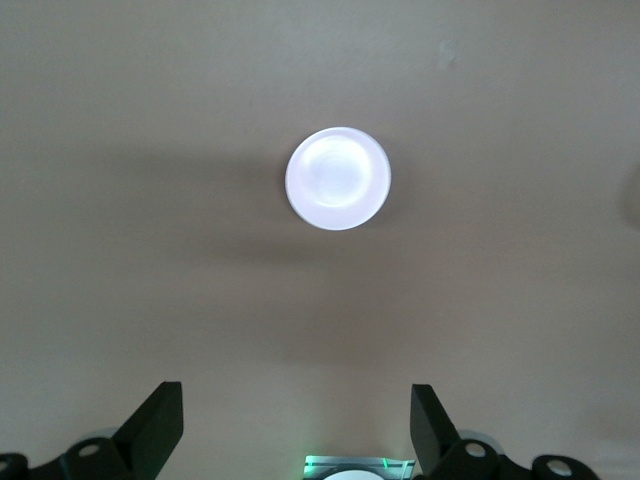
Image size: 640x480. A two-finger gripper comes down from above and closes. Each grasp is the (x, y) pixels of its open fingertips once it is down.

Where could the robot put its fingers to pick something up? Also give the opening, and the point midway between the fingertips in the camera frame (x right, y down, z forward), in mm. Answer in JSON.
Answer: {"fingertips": [[267, 181], [327, 186]], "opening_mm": 74, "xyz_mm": [-31, -74, 474]}

